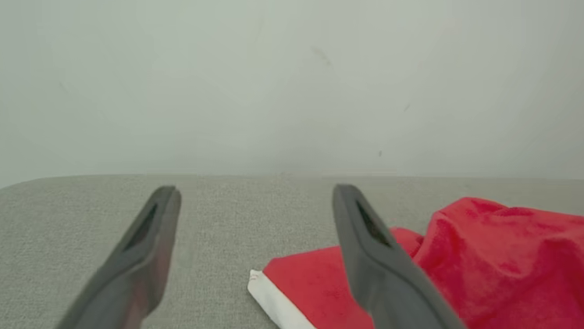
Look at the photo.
Question: Can you see whether the red shorts at (527, 305) or the point at (550, 104) is farther from the camera?
Answer: The point at (550, 104).

Question: closest to cam between the point at (255, 60) and the point at (527, 99)?
Answer: The point at (255, 60).

Question: How far is the red shorts at (527, 305) away from the point at (472, 85)? (Unit: inches)
Answer: ~21.5 inches.

Question: Is the point at (519, 14) less than 10 inches away from where the picture was taken?
Answer: No.

Question: How far back from the lens is the point at (472, 85)? (Unit: inches)
Answer: ~27.2 inches.

Question: I need the depth offset of the point at (169, 170) relative to the point at (209, 311), please. (Unit: inches)
Answer: ~16.8 inches.

